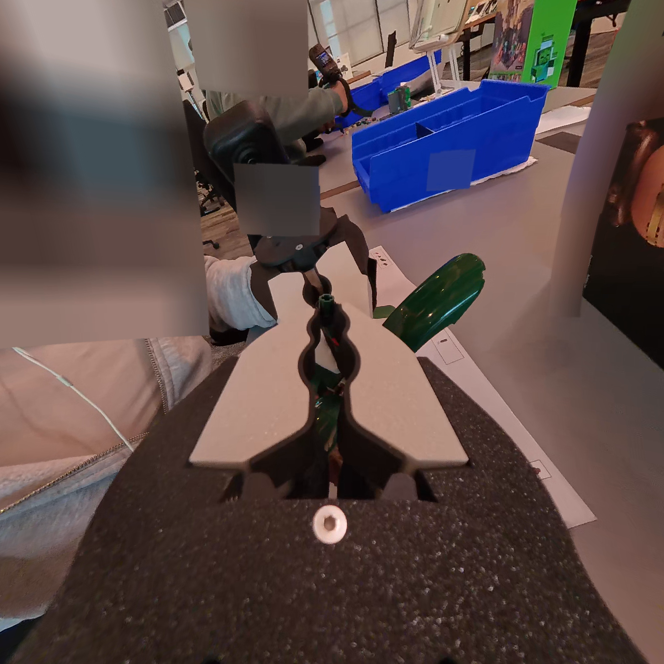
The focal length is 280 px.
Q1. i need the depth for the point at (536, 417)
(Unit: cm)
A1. 21.0

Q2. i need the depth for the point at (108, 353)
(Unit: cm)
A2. 27.9

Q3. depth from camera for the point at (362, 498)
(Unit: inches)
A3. 8.0

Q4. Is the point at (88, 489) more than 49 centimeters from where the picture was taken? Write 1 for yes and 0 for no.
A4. 0

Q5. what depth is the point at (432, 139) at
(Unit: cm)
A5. 44.3

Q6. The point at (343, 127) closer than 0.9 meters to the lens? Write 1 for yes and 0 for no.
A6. 0

